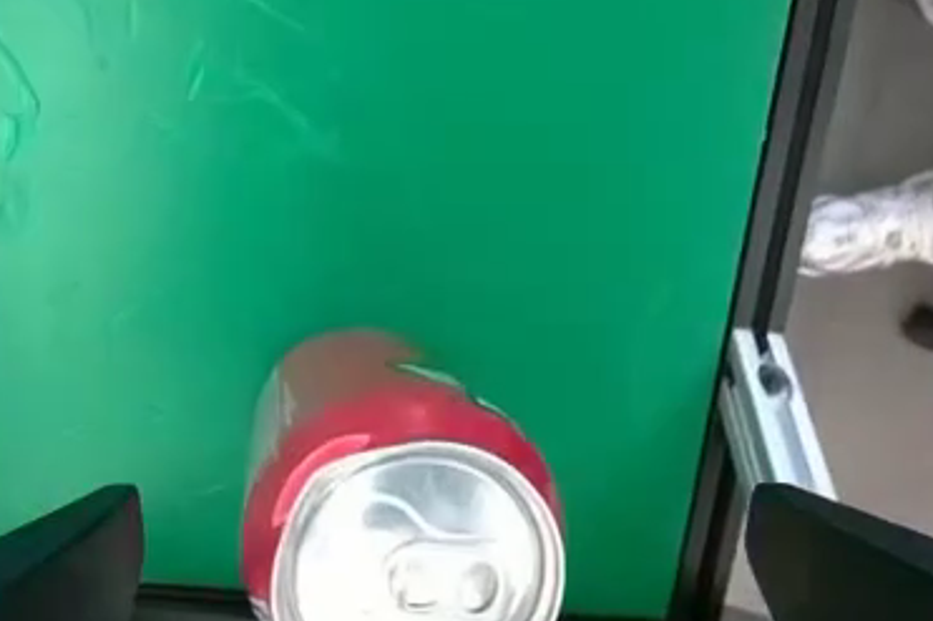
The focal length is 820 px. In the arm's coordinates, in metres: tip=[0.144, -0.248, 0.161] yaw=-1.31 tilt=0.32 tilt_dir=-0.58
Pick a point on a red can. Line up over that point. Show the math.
Red can: pixel (403, 536)
Where the gripper would land: (400, 479)
Gap right in the image: about 0.000 m
Gap up in the image: about -0.009 m
Image right, in the arm's axes = (cos(yaw), sin(yaw)) = (cos(-1.31), sin(-1.31)) = (0.258, -0.966)
Image up, in the arm's axes = (-sin(yaw), cos(yaw)) = (0.966, 0.258)
Move = gap right * image right + gap up * image up = 0.000 * (0.258, -0.966) + (-0.009) * (0.966, 0.258) = (-0.009, -0.002) m
Target = tip + move = (0.144, -0.248) + (-0.009, -0.002) = (0.135, -0.250) m
Length of the move = sqrt((-0.009)^2 + (-0.002)^2) = 0.009 m
Already lined up (within 0.02 m)? 0.009 < 0.02, so yes
